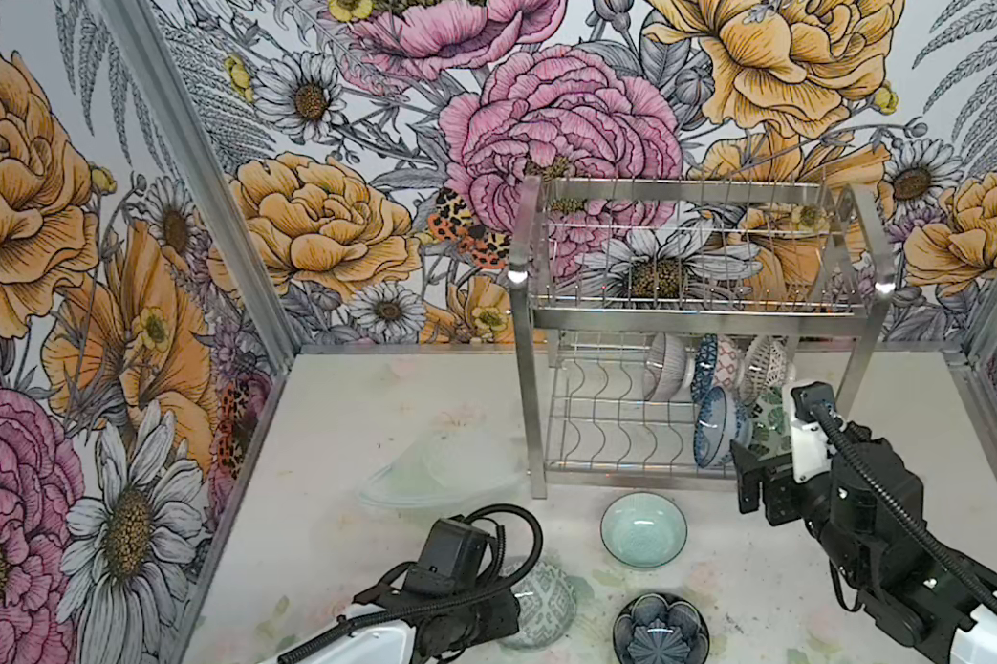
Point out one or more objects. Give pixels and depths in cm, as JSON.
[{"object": "mint green lined bowl", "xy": [643, 529], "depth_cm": 99.6}, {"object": "dark navy flower bowl", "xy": [661, 638], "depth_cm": 89.8}, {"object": "blue geometric pattern bowl", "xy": [704, 363], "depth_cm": 115.5}, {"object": "blue floral pattern bowl", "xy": [710, 416], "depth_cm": 106.9}]
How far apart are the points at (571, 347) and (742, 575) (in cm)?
44.9
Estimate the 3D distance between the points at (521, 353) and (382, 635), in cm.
35.5
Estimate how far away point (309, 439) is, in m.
1.101
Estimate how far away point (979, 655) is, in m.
0.529
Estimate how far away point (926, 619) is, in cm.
55.6
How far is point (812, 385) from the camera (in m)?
0.668
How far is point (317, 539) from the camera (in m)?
1.004
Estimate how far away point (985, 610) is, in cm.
54.1
